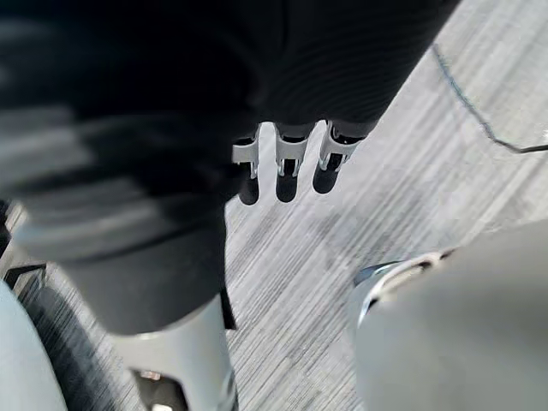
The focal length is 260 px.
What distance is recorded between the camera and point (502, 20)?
453 millimetres

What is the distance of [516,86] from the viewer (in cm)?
43.8

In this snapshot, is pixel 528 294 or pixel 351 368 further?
pixel 351 368

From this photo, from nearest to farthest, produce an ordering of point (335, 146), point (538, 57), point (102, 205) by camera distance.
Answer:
point (102, 205)
point (335, 146)
point (538, 57)

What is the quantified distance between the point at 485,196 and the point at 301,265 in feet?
1.16

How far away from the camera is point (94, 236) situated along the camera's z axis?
4.3 centimetres

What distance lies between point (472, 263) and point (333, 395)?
490mm

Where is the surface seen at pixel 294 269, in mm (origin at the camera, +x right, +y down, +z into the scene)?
(61, 117, 563)

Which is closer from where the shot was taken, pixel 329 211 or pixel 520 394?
pixel 520 394

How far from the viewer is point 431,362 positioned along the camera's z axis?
180 mm

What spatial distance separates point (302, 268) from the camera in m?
0.56

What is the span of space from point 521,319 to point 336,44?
0.19 meters

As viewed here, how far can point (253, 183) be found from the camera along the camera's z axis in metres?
0.18

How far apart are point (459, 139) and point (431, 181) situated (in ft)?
0.29

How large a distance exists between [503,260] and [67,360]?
965 millimetres

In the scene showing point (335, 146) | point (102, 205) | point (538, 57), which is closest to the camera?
point (102, 205)

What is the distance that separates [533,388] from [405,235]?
0.38 metres

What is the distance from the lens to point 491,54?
45.7cm

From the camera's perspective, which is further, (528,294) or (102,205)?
(528,294)

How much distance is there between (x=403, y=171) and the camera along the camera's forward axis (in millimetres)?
495

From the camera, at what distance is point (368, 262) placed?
505mm

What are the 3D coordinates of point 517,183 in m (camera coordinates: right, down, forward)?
(0.423, -0.054, 0.427)

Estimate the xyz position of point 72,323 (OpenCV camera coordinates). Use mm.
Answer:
(-534, 296, 709)
